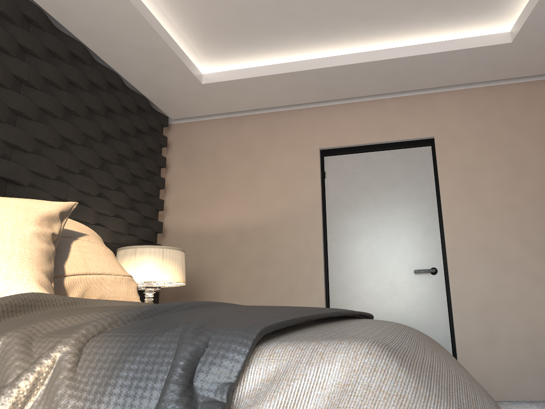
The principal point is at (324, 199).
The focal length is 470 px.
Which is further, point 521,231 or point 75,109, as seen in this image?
point 521,231

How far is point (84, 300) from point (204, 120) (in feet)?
12.3

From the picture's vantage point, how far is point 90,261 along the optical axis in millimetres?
1549

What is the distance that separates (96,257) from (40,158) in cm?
151

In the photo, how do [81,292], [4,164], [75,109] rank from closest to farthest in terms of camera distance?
[81,292]
[4,164]
[75,109]

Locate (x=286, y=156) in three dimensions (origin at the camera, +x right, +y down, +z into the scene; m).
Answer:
(-0.33, -0.39, 4.20)

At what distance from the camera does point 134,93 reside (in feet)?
12.6

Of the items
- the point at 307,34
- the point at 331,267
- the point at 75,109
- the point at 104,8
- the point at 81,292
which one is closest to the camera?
the point at 81,292

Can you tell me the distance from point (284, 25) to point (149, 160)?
1619 mm

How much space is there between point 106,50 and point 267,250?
1955mm

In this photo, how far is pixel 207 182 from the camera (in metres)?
4.29

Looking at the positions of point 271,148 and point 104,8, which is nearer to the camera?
point 104,8

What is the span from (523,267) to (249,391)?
350cm

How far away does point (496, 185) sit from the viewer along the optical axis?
3.79 meters

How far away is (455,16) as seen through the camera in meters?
3.36

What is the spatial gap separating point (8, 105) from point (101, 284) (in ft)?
5.33

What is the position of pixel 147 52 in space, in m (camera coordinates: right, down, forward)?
(-1.26, -1.05, 3.34)

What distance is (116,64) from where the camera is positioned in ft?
11.4

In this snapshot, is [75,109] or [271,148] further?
[271,148]

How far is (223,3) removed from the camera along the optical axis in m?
3.14

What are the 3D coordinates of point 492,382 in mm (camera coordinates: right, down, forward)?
(1237, 1338, 3440)

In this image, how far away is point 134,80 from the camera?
12.1ft

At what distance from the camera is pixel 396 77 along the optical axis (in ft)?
12.5
